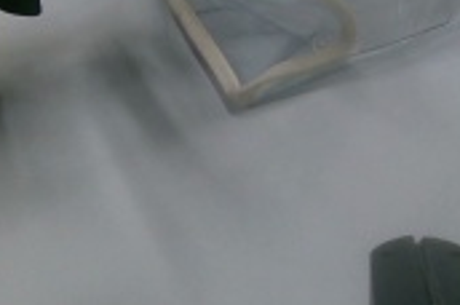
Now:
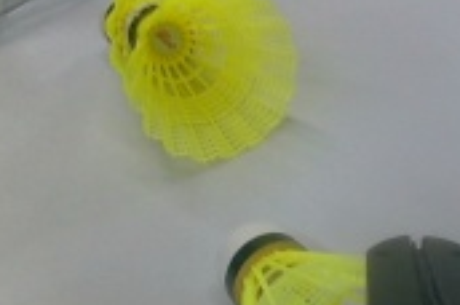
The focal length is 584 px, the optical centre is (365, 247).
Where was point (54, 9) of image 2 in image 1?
[454, 32]
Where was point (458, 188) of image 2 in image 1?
out of view
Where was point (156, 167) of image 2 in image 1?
out of view
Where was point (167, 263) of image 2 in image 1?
out of view
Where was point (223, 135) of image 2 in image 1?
out of view
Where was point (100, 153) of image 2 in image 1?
out of view
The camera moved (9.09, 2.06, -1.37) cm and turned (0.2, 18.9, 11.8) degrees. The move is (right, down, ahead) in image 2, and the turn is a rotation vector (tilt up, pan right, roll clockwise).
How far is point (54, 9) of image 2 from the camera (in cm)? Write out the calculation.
In image 1: (454, 32)
Lens distortion: small
Corrected for the turn = (454, 32) rotated by (-0.2, -18.9, -11.8) degrees = (214, 37)
Disparity in x = 214 − 54 = 160 px
Pixels from centre = 214 − 365 = -151 px
Depth = (focal length × move right − pixels from centre × move ahead) ÷ disparity = (584 × 9.09 − (-151) × (-1.37)) ÷ 160 = (5308.56 − 206.87) ÷ 160 = 5101.69 ÷ 160 = 31.9 cm
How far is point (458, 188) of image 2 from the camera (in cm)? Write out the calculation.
In image 1: out of view, so can't triangulate
Estimated depth ≈ 21.3 cm
